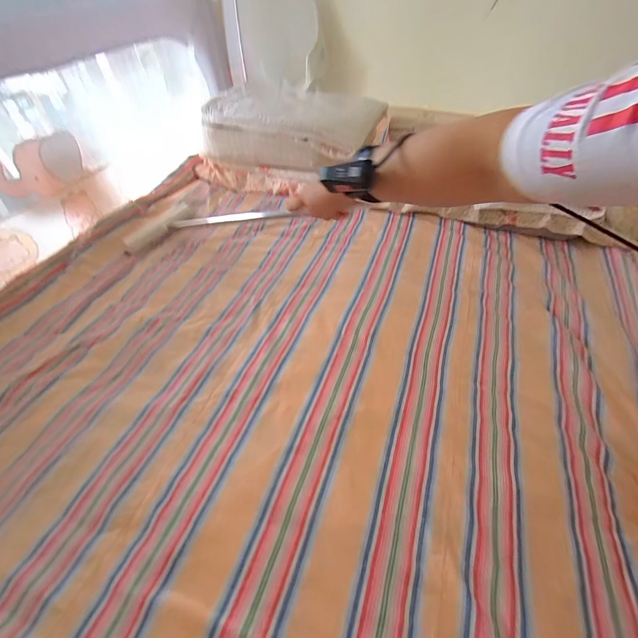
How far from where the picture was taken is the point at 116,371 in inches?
25.30

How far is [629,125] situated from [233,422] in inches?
22.53

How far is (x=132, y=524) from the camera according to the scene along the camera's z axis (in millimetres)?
455

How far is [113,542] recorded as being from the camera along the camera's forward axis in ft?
1.445

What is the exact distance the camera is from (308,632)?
0.377 metres

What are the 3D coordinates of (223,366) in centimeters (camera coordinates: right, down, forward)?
(-19.0, 9.5, 62.9)

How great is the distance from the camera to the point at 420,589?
1.294ft

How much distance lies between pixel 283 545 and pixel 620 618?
1.447 feet

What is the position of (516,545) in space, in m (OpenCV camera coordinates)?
(0.280, 0.320, 0.446)

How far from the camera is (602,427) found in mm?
552

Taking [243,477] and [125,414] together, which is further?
[125,414]

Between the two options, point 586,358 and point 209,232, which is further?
point 209,232

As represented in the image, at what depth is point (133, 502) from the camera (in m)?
0.476

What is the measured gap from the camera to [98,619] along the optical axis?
38.4 centimetres

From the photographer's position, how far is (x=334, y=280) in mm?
807

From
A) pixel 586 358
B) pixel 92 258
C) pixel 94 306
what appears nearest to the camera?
pixel 586 358

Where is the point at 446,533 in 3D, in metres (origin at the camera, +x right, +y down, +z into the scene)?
(0.175, 0.295, 0.434)

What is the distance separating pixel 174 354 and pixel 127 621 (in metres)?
0.416

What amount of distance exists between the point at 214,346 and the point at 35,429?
339 millimetres

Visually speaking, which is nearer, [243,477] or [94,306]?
[243,477]

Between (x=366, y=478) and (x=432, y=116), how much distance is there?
142.9 centimetres

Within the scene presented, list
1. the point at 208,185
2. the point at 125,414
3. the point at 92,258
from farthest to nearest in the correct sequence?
the point at 208,185 > the point at 92,258 > the point at 125,414

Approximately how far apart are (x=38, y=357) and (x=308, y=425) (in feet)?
2.085
